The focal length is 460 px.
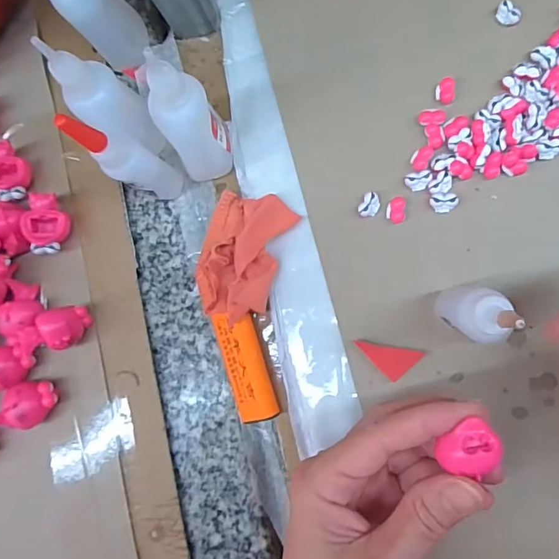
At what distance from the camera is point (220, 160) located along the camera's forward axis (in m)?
0.269

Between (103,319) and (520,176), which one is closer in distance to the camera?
(520,176)

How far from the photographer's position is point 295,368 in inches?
10.29

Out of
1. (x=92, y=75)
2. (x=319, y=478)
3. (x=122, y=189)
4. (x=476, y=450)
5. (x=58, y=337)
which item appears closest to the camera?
(x=476, y=450)

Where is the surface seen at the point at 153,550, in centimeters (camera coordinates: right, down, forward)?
(-6.9, 14.9, 26.9)

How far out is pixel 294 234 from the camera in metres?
0.268

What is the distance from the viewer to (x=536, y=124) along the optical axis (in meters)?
0.235

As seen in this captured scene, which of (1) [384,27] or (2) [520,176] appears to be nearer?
(2) [520,176]

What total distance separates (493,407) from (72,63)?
0.274 metres

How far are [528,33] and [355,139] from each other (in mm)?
114

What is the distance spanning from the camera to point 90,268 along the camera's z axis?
0.293 meters

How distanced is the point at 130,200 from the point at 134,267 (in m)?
0.043

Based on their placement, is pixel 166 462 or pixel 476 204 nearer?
pixel 476 204

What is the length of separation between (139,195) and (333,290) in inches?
5.47

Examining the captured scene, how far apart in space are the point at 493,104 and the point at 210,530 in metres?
0.285

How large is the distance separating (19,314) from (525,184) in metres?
0.294

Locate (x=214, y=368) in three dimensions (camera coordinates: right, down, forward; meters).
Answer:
(-0.038, 0.052, 0.279)

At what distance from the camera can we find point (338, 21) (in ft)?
0.913

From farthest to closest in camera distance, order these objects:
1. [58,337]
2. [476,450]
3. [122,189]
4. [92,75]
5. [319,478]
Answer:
[122,189] > [58,337] > [92,75] > [319,478] > [476,450]

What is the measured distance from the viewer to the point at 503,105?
24.5 cm

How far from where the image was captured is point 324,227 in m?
0.264

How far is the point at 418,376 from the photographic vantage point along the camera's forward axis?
24.8 centimetres

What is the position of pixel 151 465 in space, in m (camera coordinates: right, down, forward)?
(-0.072, 0.105, 0.274)
